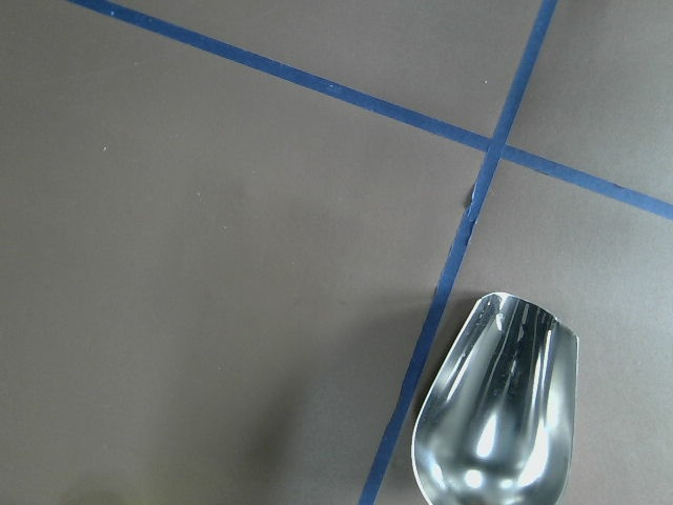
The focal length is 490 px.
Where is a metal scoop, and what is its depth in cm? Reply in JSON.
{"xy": [491, 442], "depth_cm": 31.5}
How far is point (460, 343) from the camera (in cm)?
32.2
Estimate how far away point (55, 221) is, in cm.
34.2
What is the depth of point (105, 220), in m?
0.342
